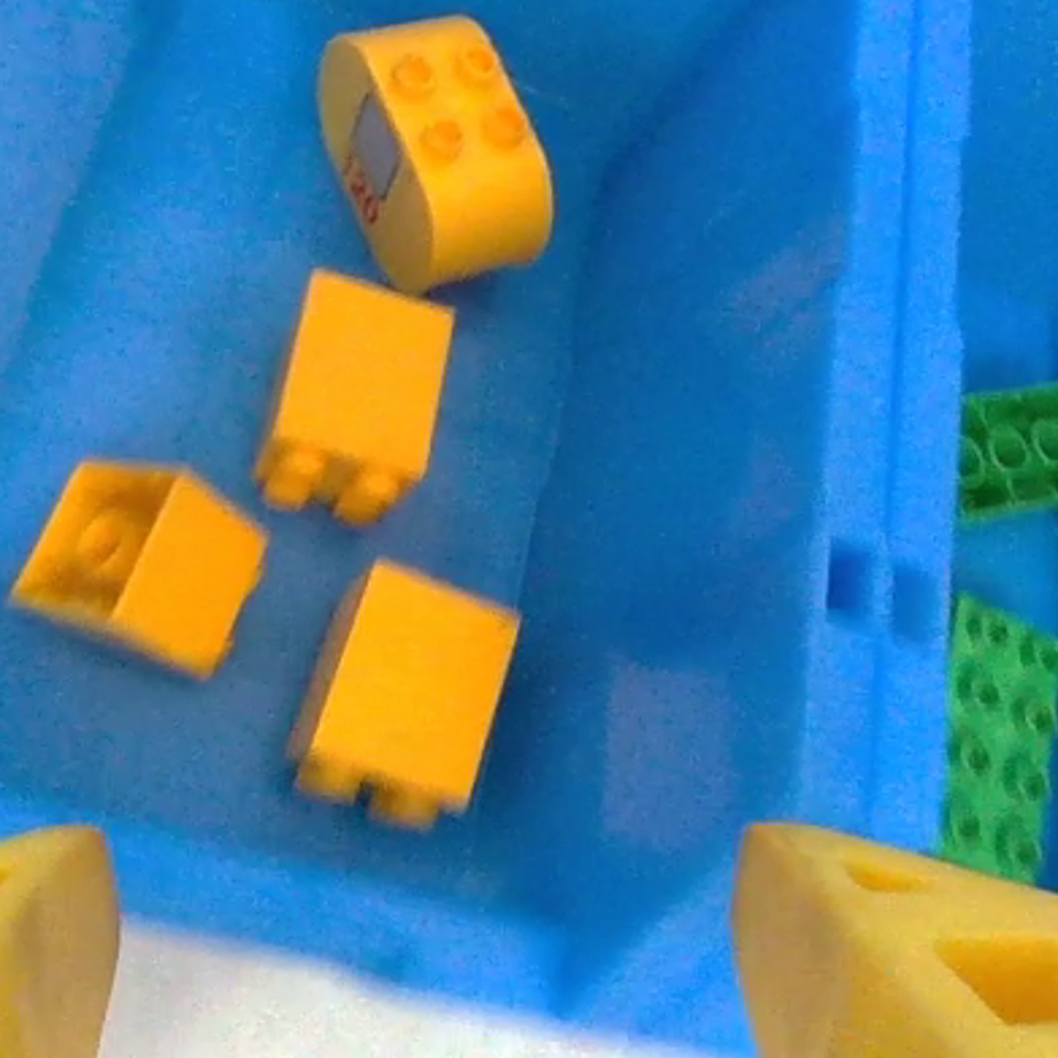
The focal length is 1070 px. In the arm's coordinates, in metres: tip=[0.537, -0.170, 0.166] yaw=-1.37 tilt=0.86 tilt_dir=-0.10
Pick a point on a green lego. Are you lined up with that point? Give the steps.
Green lego: at (1035, 453)
Going straight down, the gripper lands at: (256, 883)
Gap right in the image ≈ 0.207 m
Gap up in the image ≈ 0.104 m
Image right, in the arm's axes = (cos(yaw), sin(yaw)) = (cos(-1.37), sin(-1.37)) = (0.199, -0.980)
Image up, in the arm's axes = (-sin(yaw), cos(yaw)) = (0.980, 0.199)
Move = gap right · image right + gap up · image up = 0.207 · (0.199, -0.980) + 0.104 · (0.980, 0.199) = (0.143, -0.182) m
New position = tip + move = (0.537, -0.170) + (0.143, -0.182) = (0.680, -0.352) m
Distance to move = √(0.143² + (-0.182)²) = 0.231 m
Lined up (within 0.02 m)? 0.231 ≥ 0.02, so no
